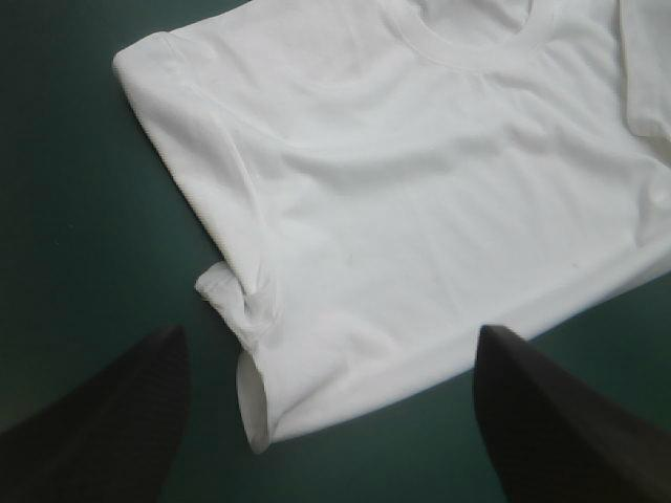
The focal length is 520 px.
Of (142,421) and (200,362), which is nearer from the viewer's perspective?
(142,421)

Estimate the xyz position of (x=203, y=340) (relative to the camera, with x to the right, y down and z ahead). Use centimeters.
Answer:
(-8.1, 7.3, 33.1)

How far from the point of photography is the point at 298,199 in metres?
0.351

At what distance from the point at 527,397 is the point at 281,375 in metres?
0.225

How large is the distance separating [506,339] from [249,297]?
22.5 centimetres

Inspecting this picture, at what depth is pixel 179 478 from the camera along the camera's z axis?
0.311 m

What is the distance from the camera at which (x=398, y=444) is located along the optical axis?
13.38 inches

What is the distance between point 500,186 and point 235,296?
21.8 centimetres

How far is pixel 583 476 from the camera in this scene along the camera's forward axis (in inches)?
2.89

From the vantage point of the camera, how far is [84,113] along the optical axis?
348mm

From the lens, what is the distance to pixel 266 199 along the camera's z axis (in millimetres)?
345

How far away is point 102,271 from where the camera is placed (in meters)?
0.329

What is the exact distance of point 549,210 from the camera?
1.324ft

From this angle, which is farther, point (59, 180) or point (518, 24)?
point (518, 24)

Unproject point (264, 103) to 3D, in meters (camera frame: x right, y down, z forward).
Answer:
(-0.048, -0.088, 0.371)

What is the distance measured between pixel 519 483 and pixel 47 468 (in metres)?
0.079

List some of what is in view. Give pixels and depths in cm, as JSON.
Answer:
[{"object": "sleeve", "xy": [237, 299], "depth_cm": 31.6}]
